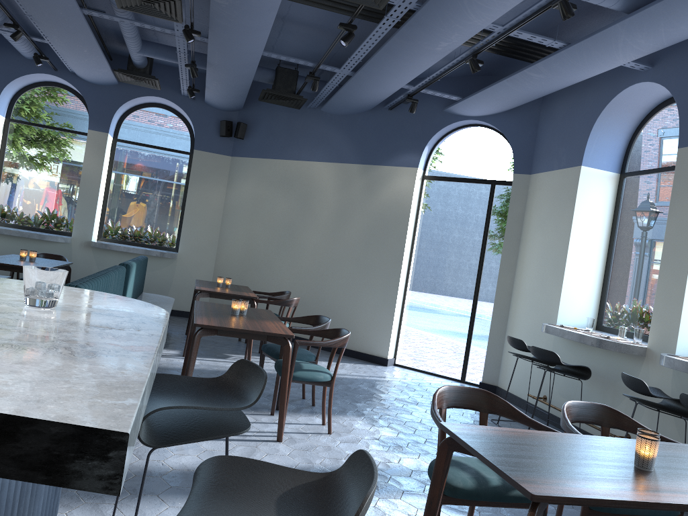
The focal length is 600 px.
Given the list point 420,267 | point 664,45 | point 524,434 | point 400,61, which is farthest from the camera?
point 420,267

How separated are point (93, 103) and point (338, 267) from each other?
4.58m

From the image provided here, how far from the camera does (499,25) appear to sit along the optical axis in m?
5.03

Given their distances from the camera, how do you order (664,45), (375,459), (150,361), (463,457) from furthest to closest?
1. (664,45)
2. (375,459)
3. (463,457)
4. (150,361)

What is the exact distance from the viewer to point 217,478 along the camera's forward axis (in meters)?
1.28

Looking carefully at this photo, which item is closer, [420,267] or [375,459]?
[375,459]

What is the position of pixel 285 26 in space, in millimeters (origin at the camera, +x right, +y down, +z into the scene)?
(-676, -2693, 6934)

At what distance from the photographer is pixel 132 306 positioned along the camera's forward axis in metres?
1.89

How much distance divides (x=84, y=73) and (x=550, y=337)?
723 centimetres

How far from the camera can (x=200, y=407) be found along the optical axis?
173 cm

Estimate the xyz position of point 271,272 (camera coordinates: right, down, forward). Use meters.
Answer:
(-1.10, 0.22, 9.05)

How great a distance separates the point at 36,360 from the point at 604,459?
6.64ft

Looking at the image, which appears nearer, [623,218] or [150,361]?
[150,361]

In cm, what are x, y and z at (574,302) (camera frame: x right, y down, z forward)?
(242, 47, 627)

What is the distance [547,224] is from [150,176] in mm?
6391

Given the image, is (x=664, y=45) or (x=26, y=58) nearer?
(x=664, y=45)

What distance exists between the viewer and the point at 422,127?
795 centimetres

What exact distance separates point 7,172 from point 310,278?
5.10 m

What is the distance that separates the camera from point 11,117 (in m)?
9.31

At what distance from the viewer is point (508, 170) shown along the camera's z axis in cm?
753

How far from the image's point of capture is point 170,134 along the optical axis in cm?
989

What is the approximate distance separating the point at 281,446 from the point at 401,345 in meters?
4.18

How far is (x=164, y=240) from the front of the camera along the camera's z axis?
9.93 m
